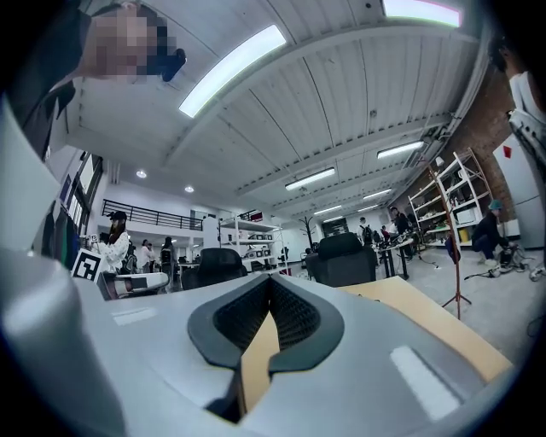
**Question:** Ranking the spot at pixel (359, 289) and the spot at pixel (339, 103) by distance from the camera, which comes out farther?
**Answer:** The spot at pixel (339, 103), it's more distant.

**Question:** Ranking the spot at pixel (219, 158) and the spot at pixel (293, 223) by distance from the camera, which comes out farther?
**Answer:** The spot at pixel (293, 223), it's more distant.

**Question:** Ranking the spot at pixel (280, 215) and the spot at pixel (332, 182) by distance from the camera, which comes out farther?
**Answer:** The spot at pixel (280, 215), it's more distant.

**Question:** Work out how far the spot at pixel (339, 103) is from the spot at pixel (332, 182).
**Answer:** They're about 2.31 m apart.

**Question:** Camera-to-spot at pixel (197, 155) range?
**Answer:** Around 1.79 m.

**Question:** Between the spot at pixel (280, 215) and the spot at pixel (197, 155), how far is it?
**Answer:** About 3.18 m.

